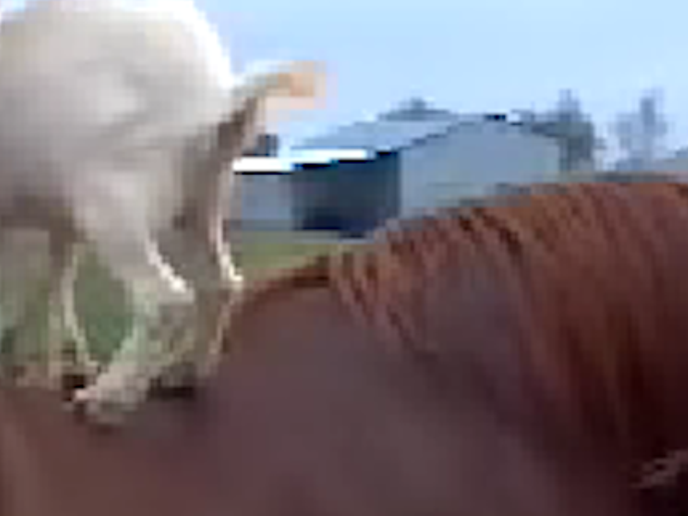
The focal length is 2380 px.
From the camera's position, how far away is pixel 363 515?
2.30 metres

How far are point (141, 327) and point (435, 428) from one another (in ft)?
2.51

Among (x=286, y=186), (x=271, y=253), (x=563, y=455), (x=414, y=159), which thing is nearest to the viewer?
(x=563, y=455)

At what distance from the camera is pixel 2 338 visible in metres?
3.20

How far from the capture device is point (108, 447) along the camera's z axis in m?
2.18

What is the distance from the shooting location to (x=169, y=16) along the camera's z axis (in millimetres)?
3343

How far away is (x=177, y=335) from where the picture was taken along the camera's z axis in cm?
256

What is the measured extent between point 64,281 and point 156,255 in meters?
0.29

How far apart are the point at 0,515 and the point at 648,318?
85 centimetres

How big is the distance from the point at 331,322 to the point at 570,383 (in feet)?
0.89

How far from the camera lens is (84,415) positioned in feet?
7.31

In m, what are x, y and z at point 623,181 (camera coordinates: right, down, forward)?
(0.31, -0.08, 2.66)

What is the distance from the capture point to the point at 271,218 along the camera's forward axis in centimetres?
1913

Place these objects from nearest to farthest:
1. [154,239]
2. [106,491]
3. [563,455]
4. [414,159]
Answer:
[106,491] → [563,455] → [154,239] → [414,159]

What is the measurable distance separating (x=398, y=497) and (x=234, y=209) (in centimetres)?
138

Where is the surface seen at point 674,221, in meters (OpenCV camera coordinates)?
(0.36, -0.04, 2.59)

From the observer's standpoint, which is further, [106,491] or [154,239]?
[154,239]

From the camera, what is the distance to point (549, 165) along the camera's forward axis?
31.8 metres

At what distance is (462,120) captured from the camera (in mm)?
31176

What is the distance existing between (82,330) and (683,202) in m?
1.48

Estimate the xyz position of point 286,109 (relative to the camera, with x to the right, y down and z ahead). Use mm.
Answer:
(-82, -211, 3387)

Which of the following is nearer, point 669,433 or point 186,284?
point 669,433

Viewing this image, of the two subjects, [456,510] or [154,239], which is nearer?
[456,510]
